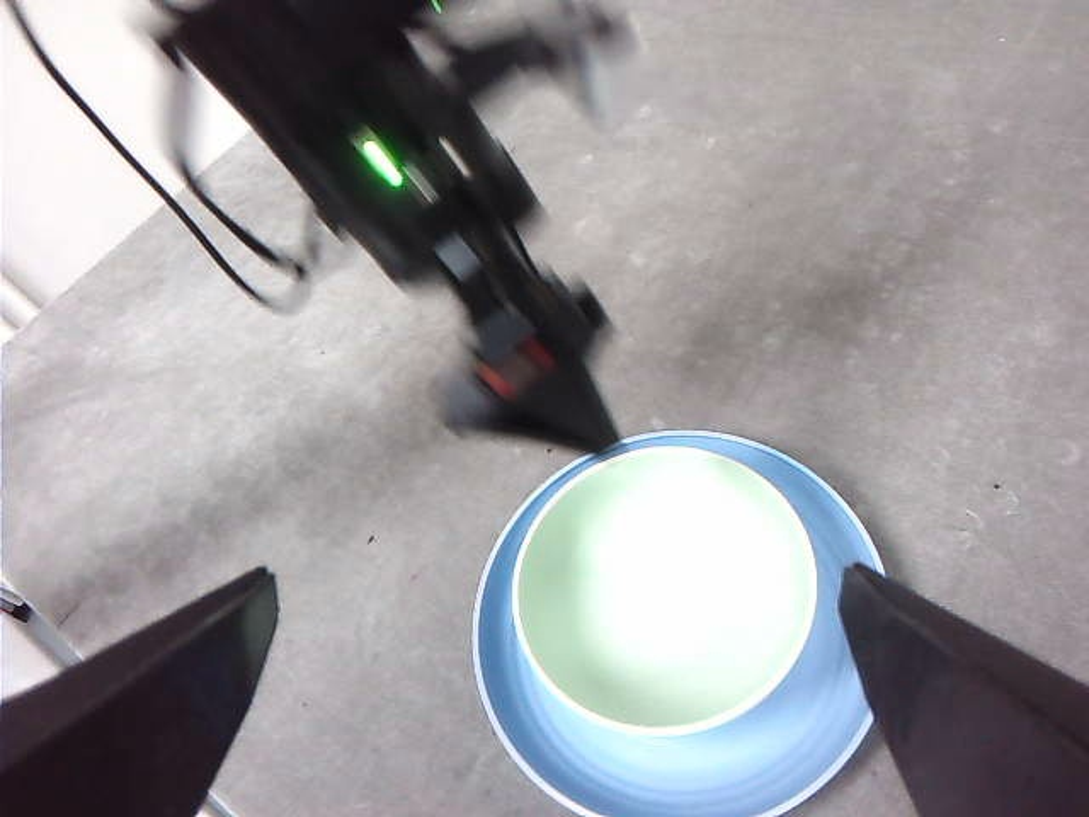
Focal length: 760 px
Prompt: Which image direction, right or left, takes a centred tool toward the blue plate at (758, 765)?
Response: right

Prompt: Which side edge of the image, left or right, would the blue plate at (758, 765) reach first if pushed sideways along the shortest route out?
Response: right

